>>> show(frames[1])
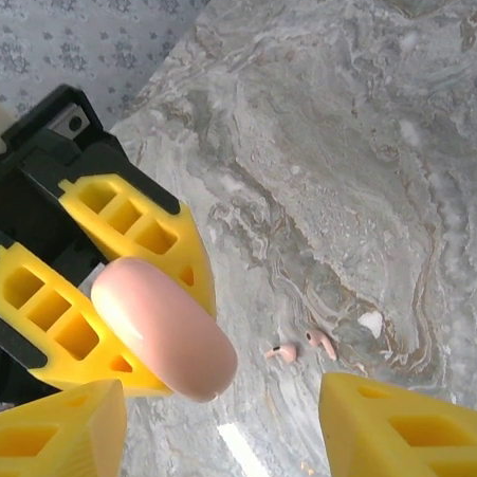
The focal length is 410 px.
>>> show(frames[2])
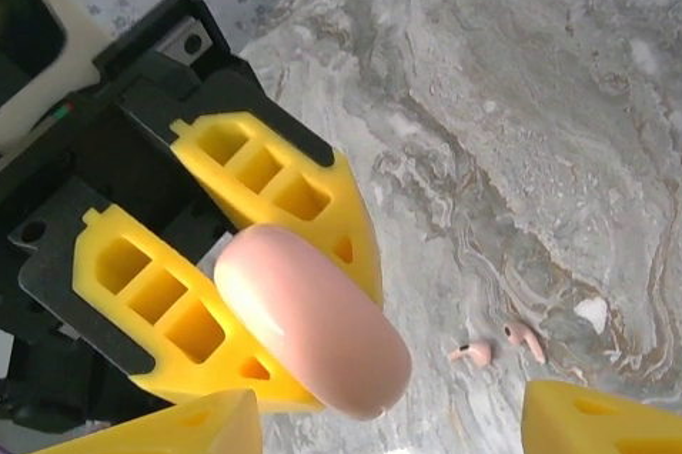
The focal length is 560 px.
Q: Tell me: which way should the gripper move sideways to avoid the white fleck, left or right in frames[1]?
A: left
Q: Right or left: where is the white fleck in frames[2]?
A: right
